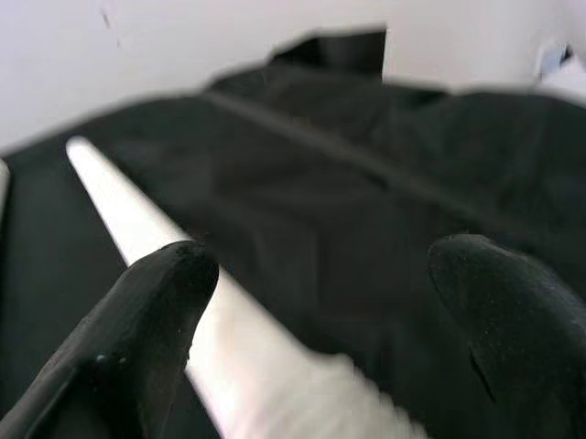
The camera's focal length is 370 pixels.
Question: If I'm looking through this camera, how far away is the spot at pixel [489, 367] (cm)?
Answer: 7.5

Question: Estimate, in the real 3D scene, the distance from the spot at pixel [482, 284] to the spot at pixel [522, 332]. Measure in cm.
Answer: 1.3

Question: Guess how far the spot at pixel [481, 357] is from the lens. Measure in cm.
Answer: 7.8

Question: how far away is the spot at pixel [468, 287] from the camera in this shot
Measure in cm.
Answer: 8.3

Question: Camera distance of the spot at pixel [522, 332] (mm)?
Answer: 66

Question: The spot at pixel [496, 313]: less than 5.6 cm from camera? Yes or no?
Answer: no

